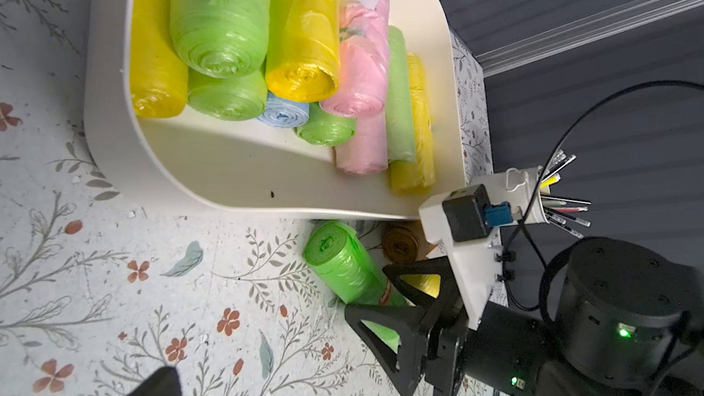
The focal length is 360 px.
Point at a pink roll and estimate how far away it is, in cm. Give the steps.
Location: (362, 155)
Edge pixels: (336, 147), (386, 142)
Size in pixels = √((386 − 336)² + (147 − 142)²) = 50 px
Real size ≈ 4.8 cm
Depth = focal length × real size / size in pixels = 360 × 4.8 / 50 = 34.6 cm
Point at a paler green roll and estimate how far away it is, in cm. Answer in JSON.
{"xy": [326, 130], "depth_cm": 29.5}
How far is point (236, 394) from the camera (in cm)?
23.9
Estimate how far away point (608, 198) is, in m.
0.690
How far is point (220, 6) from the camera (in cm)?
17.1
